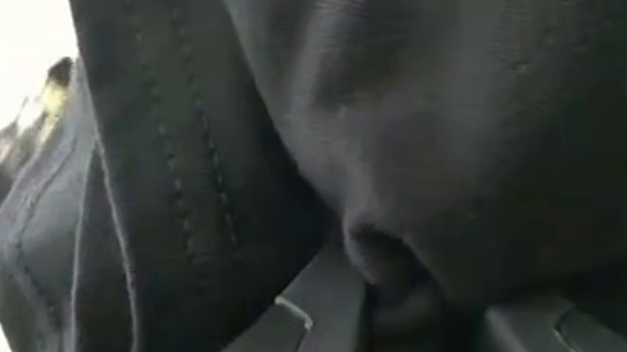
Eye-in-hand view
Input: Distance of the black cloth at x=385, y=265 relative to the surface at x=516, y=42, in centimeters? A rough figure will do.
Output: roughly 3 centimeters
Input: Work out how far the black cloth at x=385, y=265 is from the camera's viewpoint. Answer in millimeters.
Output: 81 millimeters from the camera.
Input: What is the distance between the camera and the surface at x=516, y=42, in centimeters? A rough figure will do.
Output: Its depth is about 8 centimeters.
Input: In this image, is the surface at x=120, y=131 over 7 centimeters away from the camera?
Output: yes
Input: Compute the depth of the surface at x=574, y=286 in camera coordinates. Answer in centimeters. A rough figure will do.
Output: Roughly 8 centimeters from the viewpoint.
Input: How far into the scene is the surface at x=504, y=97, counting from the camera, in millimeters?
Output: Roughly 76 millimeters.
